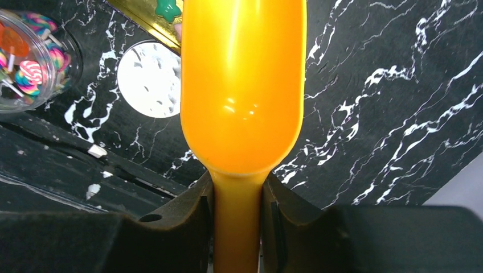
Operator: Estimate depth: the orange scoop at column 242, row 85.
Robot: The distance from the camera to the orange scoop at column 242, row 85 is 11.5 centimeters.
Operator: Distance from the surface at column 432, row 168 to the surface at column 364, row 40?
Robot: The 3D distance between the surface at column 364, row 40 and the surface at column 432, row 168 comes to 25.0 centimeters.
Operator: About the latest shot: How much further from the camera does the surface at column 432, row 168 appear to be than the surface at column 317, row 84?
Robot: Relative to the camera, the surface at column 432, row 168 is deeper than the surface at column 317, row 84 by 8.6 centimeters.
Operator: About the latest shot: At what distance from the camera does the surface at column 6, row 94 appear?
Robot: Looking through the camera, the surface at column 6, row 94 is about 24.0 centimeters away.
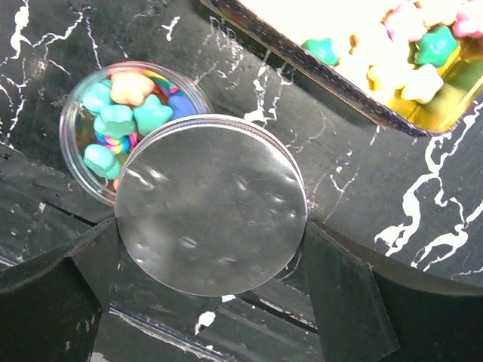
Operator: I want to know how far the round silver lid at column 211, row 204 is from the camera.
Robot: The round silver lid at column 211, row 204 lies at roughly 13.7 centimeters from the camera.
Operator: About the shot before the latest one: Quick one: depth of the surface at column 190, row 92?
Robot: From where the picture was taken, the surface at column 190, row 92 is about 11.7 centimeters away.
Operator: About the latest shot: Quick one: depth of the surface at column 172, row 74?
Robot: From the lens, the surface at column 172, row 74 is about 18.2 centimeters away.
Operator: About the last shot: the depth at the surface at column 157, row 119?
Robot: The range from the camera to the surface at column 157, row 119 is 18.2 centimeters.
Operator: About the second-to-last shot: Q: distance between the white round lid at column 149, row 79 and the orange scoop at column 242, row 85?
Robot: The white round lid at column 149, row 79 and the orange scoop at column 242, row 85 sit about 18.4 centimeters from each other.
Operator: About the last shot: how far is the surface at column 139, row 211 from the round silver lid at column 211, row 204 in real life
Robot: The direct distance between the round silver lid at column 211, row 204 and the surface at column 139, row 211 works out to 3.1 centimeters.
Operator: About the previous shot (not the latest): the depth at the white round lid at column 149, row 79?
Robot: The white round lid at column 149, row 79 appears at a camera distance of 26.4 centimeters.
